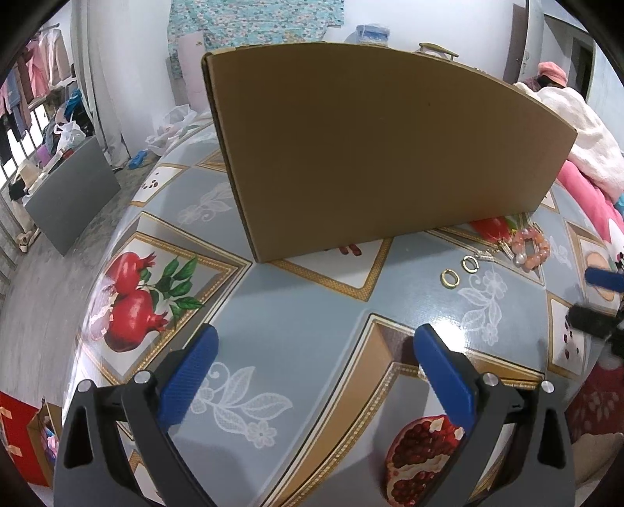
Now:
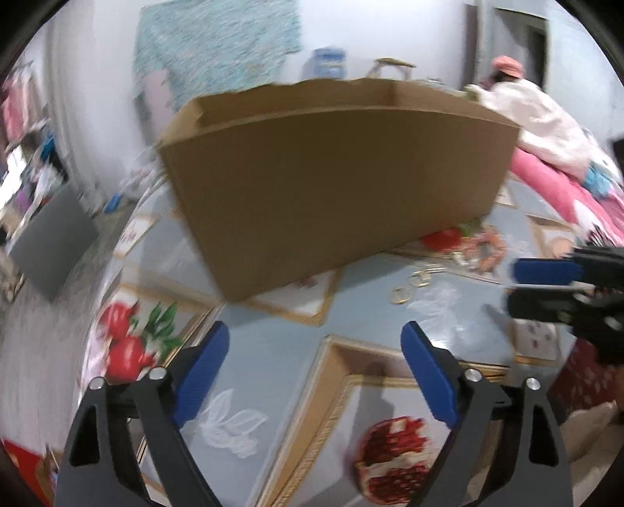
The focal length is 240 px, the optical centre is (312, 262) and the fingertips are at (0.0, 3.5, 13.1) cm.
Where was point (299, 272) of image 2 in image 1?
[340, 240]
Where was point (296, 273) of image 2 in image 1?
[336, 241]
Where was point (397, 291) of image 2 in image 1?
[447, 274]
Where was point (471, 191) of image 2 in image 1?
[522, 185]
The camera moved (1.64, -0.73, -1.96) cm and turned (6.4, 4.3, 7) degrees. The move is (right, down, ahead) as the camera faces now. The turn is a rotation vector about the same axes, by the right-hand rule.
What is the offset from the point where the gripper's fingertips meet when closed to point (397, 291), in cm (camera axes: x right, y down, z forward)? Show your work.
Match in image 1: (447, 274)
Lens distortion: too large to triangulate
Depth ~ 15.5 cm
Right of the camera ~ 5.8 cm
Down from the camera ~ 1.9 cm
Offset = (right, down, depth) - fingertips = (5.8, 1.9, 15.5) - (0.0, 3.5, 13.1) = (5.8, -1.6, 2.4) cm
Would closing now pinch that exact spot? no
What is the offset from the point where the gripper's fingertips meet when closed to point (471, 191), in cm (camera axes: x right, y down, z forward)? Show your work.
Match in image 1: (522, 185)
Lens distortion: too large to triangulate
Depth ~ 17.2 cm
Right of the camera ~ 14.2 cm
Down from the camera ~ -6.3 cm
Offset = (right, down, depth) - fingertips = (14.2, -6.3, 17.2) - (0.0, 3.5, 13.1) = (14.2, -9.8, 4.1) cm
Would closing now pinch that exact spot? no
